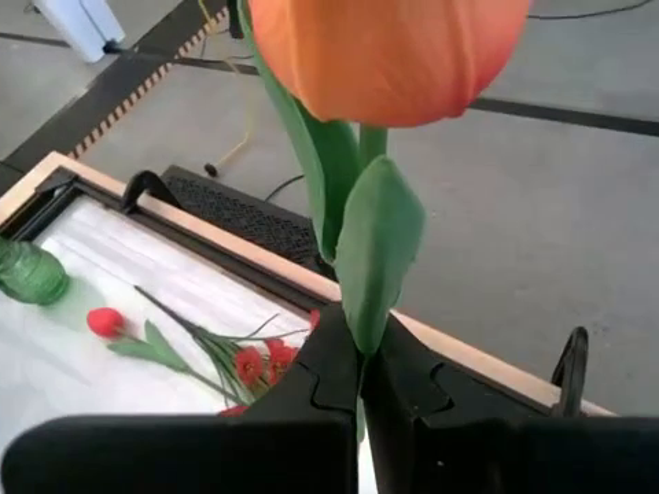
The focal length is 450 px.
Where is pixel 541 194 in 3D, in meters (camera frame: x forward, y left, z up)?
(1.488, -0.700, 0.174)

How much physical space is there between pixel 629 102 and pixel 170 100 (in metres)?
2.221

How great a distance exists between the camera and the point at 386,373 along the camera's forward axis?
74 mm

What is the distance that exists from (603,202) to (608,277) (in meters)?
0.275

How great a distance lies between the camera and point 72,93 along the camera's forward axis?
294.7 centimetres

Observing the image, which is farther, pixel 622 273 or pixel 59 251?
pixel 622 273

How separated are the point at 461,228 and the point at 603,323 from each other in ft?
1.615

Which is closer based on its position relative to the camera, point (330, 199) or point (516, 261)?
point (330, 199)

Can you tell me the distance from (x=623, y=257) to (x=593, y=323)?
0.235m

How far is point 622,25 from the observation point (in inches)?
72.90

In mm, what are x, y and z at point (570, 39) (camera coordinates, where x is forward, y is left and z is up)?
(1892, -1012, 876)

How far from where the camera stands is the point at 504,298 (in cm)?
131.7

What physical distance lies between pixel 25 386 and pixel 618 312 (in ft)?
4.384

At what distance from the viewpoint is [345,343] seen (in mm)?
82

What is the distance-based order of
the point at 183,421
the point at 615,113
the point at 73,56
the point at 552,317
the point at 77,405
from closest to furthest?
the point at 183,421 → the point at 77,405 → the point at 552,317 → the point at 615,113 → the point at 73,56

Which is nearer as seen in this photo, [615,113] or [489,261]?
[489,261]

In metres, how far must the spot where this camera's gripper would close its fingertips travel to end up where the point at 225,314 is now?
0.426

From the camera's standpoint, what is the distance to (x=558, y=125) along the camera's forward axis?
1.637 meters

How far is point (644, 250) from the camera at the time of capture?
1288 mm

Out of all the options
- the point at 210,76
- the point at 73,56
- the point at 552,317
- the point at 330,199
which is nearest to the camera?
the point at 330,199

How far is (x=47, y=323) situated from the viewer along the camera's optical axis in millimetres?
578

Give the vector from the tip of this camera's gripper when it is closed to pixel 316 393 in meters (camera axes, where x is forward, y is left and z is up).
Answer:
(-0.046, 0.009, -0.002)

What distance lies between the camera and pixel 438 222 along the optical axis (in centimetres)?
153.5

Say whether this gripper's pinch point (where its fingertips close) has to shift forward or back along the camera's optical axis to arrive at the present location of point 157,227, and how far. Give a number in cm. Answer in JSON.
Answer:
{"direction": "forward", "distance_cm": 51.0}

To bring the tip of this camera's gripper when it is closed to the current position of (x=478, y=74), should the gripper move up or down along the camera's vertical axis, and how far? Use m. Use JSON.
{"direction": "up", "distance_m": 0.045}

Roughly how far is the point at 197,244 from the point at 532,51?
1.885 meters

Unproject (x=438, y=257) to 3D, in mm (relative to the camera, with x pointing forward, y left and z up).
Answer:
(1456, -353, -34)
